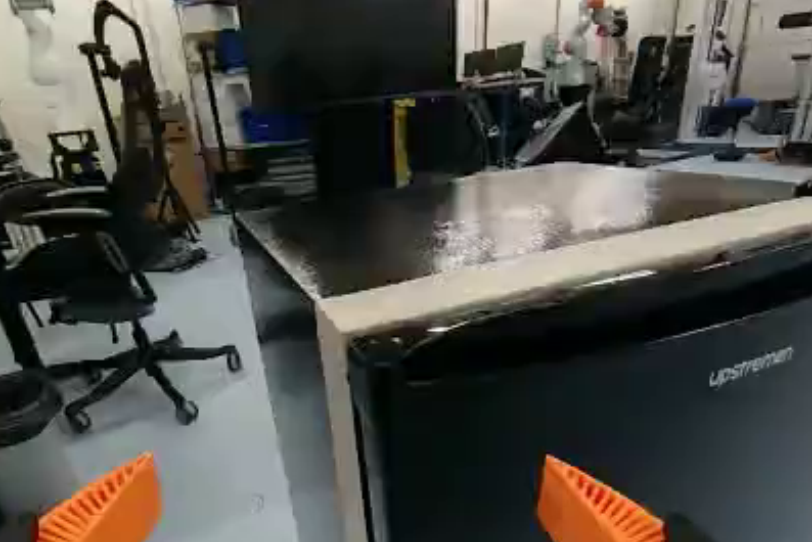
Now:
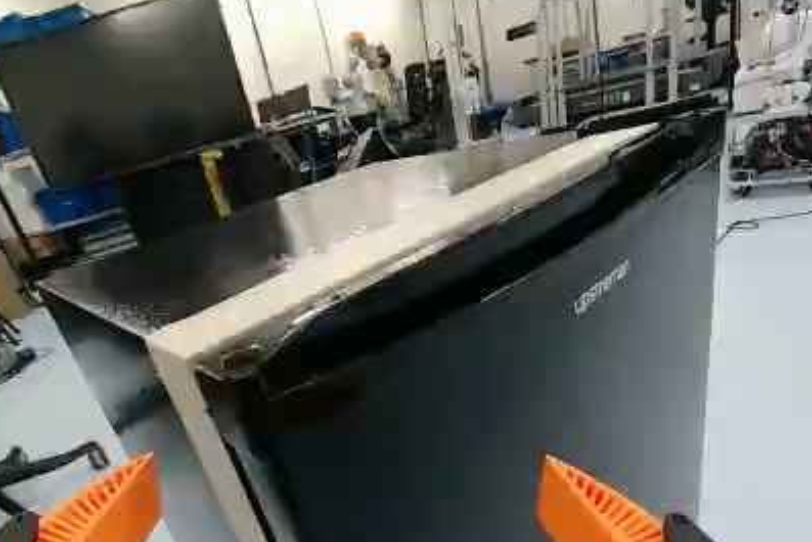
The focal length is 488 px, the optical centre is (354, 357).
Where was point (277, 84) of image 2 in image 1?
[492, 37]
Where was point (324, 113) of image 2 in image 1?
[533, 76]
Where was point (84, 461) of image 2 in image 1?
[223, 359]
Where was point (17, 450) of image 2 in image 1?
[175, 334]
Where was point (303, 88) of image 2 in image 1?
[519, 46]
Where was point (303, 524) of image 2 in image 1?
[397, 486]
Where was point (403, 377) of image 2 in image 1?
[518, 397]
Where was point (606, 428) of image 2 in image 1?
[715, 502]
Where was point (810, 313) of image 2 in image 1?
out of view
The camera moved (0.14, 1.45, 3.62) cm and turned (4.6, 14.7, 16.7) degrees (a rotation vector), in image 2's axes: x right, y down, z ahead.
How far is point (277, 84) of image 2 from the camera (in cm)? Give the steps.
Match in image 1: (492, 37)
Lens distortion: small
With the camera's turn undone = (492, 37) rotated by (-4.6, -14.7, -16.7) degrees = (276, 87)
Parallax in y = 87 - 84 = 3 px, too small to triangulate
Estimated depth ≈ 685.0 cm
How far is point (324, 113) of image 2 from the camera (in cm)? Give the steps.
Match in image 1: (533, 76)
Lens distortion: small
With the camera's turn undone = (533, 76) rotated by (-4.6, -14.7, -16.7) degrees = (323, 116)
Parallax in y = 116 - 113 = 3 px, too small to triangulate
Estimated depth ≈ 671.8 cm
